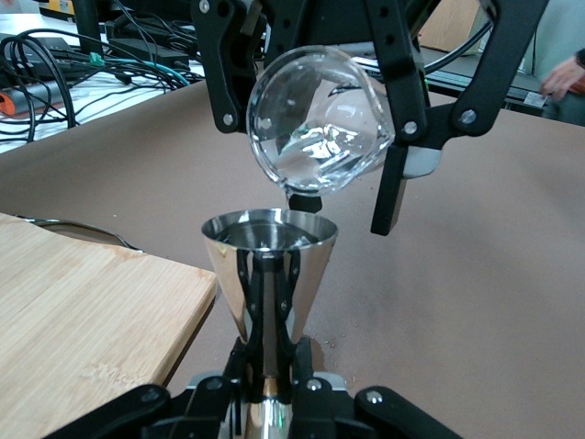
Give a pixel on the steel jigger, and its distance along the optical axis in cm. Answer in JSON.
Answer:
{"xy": [269, 261], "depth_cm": 10.4}

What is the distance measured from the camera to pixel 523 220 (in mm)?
445

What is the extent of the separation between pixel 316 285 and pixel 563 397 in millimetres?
229

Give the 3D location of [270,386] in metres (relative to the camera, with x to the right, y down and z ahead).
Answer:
(-0.008, 0.060, 0.127)

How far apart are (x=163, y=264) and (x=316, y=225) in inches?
6.34

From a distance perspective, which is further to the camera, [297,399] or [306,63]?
[306,63]

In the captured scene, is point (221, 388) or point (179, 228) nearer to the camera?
point (221, 388)

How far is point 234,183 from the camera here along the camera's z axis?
411mm

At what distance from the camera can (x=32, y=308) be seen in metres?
0.209

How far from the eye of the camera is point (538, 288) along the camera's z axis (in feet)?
1.081

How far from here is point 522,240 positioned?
1.319ft

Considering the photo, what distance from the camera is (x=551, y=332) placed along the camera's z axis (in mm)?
283

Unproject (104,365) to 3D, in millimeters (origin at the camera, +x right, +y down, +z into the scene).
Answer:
(-100, 77, 187)

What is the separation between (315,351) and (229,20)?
19.8 centimetres

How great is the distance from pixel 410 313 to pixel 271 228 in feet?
0.603

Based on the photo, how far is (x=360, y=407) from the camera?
10.5 cm

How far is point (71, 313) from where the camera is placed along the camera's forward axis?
0.690 feet

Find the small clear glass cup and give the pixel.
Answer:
(320,123)

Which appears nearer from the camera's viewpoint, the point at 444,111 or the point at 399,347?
the point at 444,111
